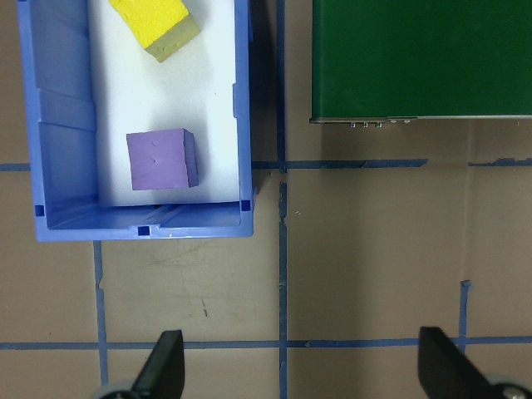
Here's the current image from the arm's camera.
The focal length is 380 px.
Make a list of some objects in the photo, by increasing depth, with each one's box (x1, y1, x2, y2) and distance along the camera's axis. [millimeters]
- blue plastic bin: [17, 0, 254, 241]; 373 mm
- yellow foam block: [109, 0, 200, 62]; 373 mm
- purple cube: [126, 129, 199, 190]; 389 mm
- green box: [312, 0, 532, 122]; 400 mm

